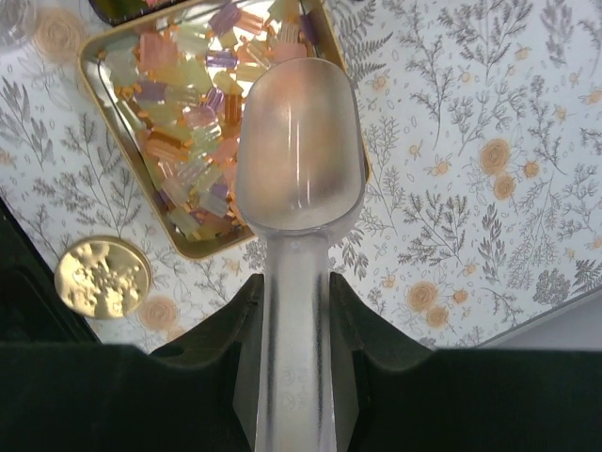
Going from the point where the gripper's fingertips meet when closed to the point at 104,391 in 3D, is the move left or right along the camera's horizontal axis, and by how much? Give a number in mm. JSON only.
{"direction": "left", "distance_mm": 16}

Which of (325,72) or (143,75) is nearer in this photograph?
(325,72)

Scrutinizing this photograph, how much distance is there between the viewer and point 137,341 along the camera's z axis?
385mm

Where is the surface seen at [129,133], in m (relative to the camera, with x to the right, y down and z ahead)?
(-0.141, -0.080, 0.302)

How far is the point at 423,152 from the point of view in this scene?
39.2 cm

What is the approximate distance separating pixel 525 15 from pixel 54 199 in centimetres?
48.8

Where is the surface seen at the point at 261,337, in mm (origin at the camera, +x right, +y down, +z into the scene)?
(-12, 32, 112)

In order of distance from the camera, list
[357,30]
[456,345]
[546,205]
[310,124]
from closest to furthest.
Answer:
[310,124]
[357,30]
[546,205]
[456,345]

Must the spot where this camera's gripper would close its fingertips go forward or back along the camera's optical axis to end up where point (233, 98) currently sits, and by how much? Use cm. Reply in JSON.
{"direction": "forward", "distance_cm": 17.4}

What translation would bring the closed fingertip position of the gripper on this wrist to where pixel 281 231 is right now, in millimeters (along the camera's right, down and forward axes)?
(-6, -19, -7)

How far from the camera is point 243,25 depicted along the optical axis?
30.6cm

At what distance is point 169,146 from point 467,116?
11.92 inches

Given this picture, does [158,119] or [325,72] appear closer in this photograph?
[325,72]

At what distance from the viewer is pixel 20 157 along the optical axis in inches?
12.18

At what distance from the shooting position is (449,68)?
370 mm

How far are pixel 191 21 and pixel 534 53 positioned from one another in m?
0.348

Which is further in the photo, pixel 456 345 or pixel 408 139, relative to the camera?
pixel 456 345

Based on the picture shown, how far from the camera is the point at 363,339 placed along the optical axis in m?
0.080

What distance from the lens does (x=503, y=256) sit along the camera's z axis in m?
0.461

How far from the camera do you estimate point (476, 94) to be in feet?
1.265

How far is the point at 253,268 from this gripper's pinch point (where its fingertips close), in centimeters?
24.6

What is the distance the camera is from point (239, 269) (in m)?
0.386

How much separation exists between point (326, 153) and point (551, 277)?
0.477 m

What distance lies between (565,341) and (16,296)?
663mm

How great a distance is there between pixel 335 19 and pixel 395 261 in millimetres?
258

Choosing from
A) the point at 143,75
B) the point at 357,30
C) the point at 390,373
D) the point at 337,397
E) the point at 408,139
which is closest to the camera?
the point at 390,373

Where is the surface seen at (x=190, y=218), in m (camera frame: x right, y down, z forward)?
(-0.102, -0.010, 0.339)
